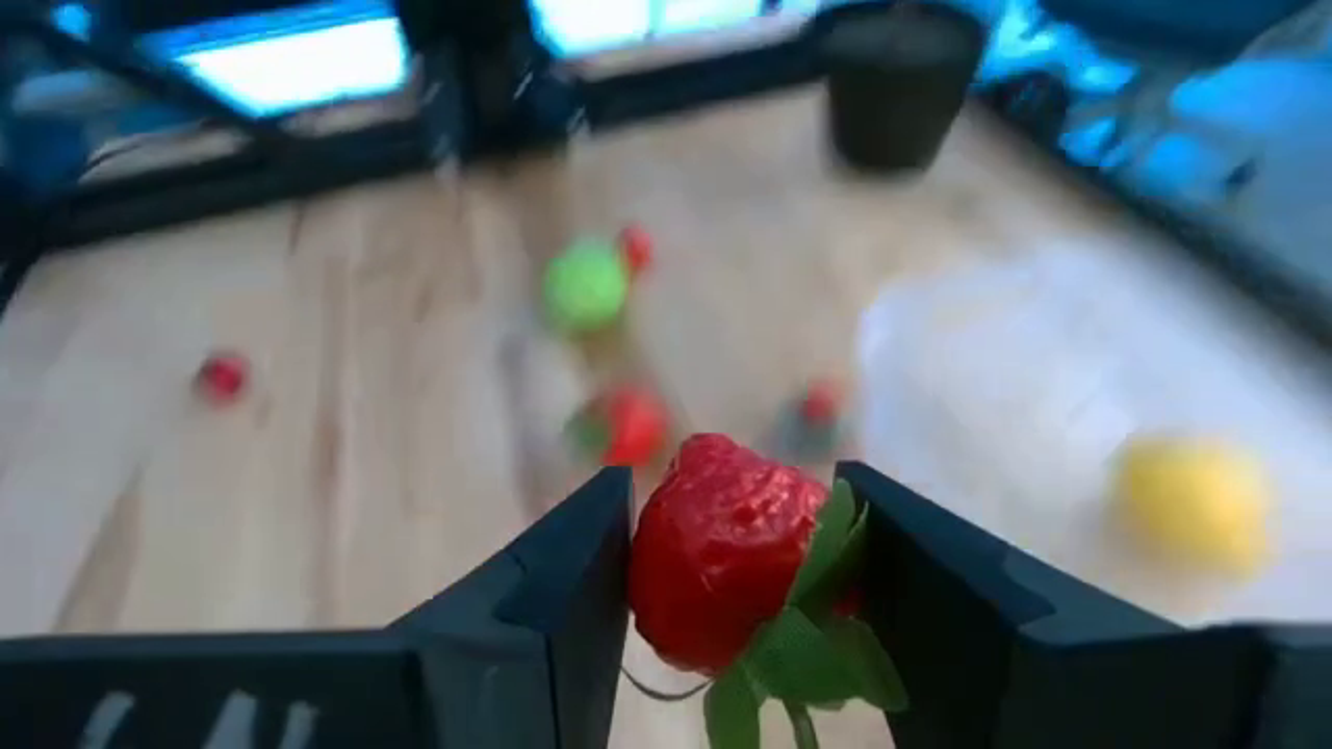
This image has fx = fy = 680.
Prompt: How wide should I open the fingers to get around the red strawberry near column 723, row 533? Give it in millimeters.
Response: 21 mm

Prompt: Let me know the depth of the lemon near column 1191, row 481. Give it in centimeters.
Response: 26.5 cm

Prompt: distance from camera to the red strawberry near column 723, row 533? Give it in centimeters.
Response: 8.7 cm

